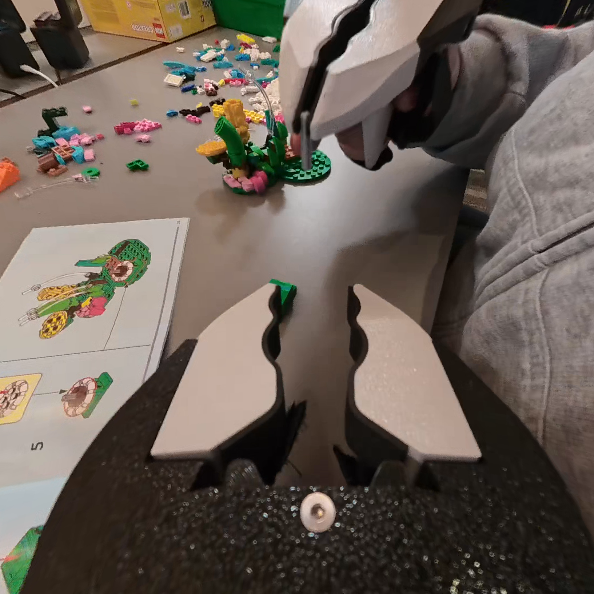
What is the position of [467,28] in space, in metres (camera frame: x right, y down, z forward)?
(0.078, -0.122, 0.135)

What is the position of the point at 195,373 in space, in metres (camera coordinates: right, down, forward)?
(-0.028, 0.022, 0.082)

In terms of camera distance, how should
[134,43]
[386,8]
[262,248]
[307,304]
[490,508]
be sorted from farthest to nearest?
[134,43] > [262,248] > [307,304] > [386,8] > [490,508]

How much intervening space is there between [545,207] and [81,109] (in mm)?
523

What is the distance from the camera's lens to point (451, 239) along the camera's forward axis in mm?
239

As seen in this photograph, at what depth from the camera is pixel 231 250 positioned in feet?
0.787

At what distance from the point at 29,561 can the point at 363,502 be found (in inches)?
5.84

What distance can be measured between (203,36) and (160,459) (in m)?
0.811

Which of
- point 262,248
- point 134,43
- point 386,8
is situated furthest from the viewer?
point 134,43

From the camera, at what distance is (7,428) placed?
0.511 feet

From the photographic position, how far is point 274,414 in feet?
0.229

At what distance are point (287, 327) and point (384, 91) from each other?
0.133 meters

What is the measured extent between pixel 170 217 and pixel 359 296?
215 mm

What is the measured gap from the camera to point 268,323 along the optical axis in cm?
10.0

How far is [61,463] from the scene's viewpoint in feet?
0.477

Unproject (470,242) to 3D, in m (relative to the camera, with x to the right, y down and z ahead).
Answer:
(0.139, -0.043, 0.229)

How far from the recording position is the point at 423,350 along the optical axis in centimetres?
8.7

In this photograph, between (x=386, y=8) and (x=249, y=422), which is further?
(x=386, y=8)

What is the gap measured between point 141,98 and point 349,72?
0.438m

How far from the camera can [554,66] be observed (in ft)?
0.663

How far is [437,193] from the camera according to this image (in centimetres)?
28.0

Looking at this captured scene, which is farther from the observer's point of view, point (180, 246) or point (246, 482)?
point (180, 246)
